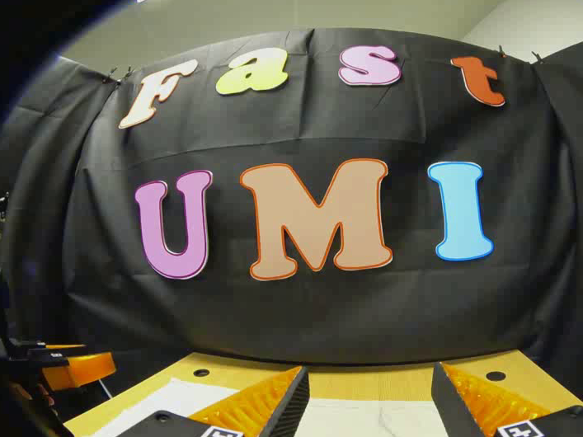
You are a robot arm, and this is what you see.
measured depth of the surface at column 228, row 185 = 0.676 meters
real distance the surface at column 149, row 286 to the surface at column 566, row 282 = 1.283 meters
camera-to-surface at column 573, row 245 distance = 0.483 meters
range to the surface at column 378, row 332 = 0.579 meters
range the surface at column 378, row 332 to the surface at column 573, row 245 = 0.735 meters
